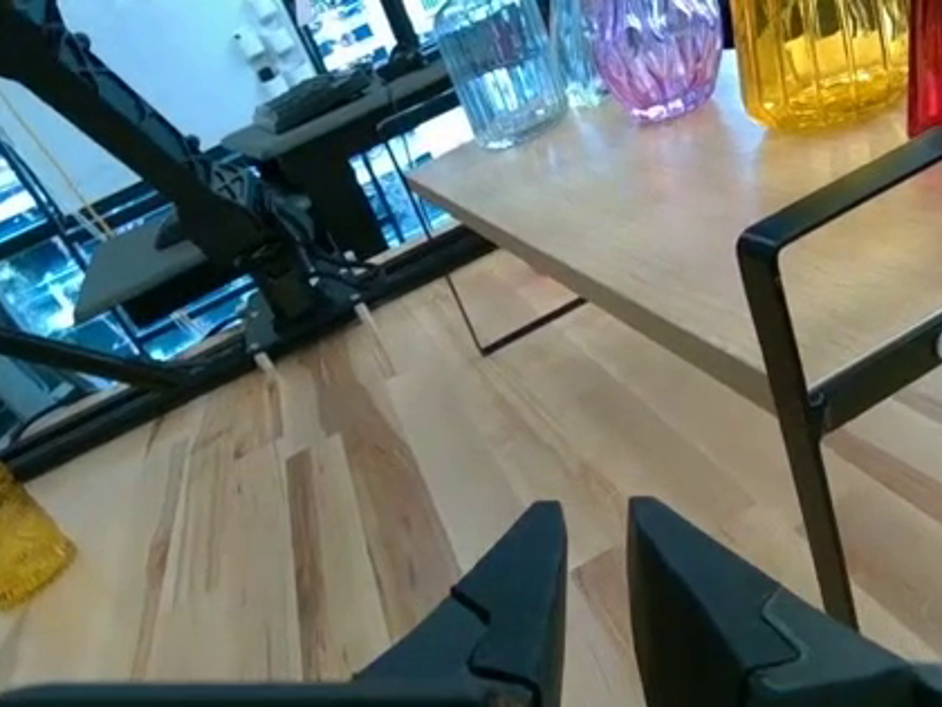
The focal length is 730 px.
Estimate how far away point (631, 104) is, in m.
0.356
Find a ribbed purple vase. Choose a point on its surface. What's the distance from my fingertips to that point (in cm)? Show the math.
Where the fingertips would meet: at (595, 529), depth ≈ 10.9 cm
Ribbed purple vase: at (653, 34), depth ≈ 33.5 cm
Ahead = object depth − fingertip depth = 33.5 − 10.9 = 22.6 cm
Right of the fingertips ≈ 4.9 cm
Down from the fingertips ≈ -19.0 cm
Total distance = √(ahead² + right² + down²) = √(22.6² + 4.9² + (-19.0)²) = 29.9 cm
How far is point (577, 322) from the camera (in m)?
0.550
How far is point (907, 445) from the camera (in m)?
0.325
